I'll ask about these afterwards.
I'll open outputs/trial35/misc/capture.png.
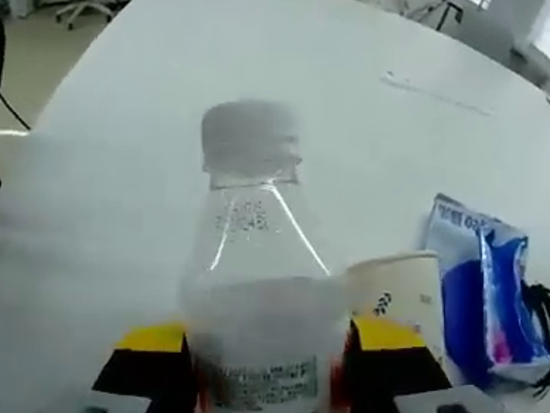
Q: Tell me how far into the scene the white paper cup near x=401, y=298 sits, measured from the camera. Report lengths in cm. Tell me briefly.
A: That's 14.5cm.
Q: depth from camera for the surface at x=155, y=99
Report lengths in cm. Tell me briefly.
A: I'd say 29.3cm.
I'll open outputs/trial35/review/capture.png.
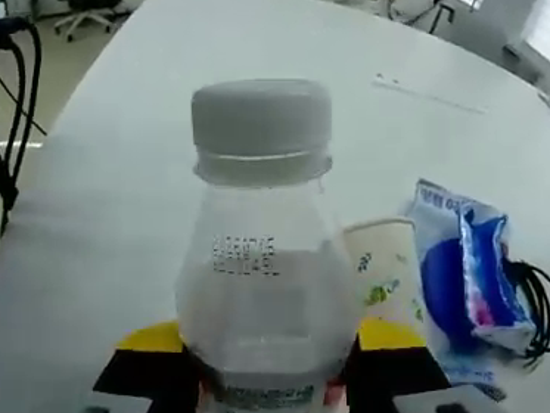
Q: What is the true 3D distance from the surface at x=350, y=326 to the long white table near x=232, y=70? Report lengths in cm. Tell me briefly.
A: Close to 40.4cm.
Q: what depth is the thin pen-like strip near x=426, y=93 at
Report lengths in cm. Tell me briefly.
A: Maybe 52.7cm.
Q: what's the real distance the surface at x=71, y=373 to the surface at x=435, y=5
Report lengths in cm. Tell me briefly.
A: ~259.5cm
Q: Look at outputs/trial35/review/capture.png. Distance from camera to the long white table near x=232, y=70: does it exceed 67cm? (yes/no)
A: No
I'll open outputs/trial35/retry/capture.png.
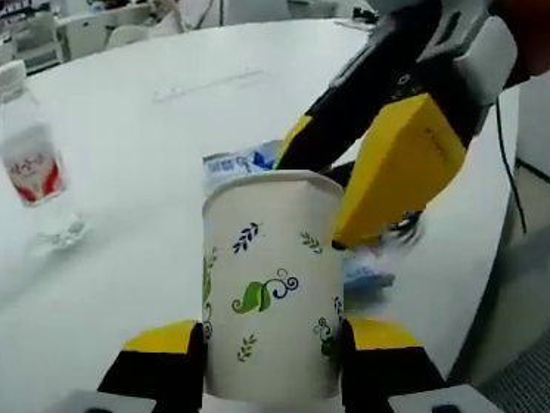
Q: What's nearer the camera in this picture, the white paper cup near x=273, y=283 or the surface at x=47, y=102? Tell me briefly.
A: The white paper cup near x=273, y=283, it seems.
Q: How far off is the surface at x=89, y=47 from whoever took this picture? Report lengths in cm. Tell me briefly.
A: Depth: 240.1cm.
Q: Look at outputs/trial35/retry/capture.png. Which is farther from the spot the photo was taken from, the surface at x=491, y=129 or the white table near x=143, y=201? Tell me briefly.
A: It's the surface at x=491, y=129.
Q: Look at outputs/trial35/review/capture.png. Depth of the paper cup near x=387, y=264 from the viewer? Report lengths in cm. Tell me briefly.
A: About 17.5cm from the camera.
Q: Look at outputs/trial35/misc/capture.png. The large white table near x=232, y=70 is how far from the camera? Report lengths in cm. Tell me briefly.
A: I'd say 36.0cm.
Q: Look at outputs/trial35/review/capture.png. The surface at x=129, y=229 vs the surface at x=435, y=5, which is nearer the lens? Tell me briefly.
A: The surface at x=129, y=229 is in front.
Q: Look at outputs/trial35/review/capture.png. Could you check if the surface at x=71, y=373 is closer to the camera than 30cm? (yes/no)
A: Yes
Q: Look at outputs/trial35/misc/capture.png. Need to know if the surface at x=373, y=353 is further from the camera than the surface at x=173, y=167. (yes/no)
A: No
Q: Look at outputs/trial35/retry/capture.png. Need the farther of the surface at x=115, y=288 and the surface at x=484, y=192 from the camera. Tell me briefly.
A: Farther: the surface at x=484, y=192
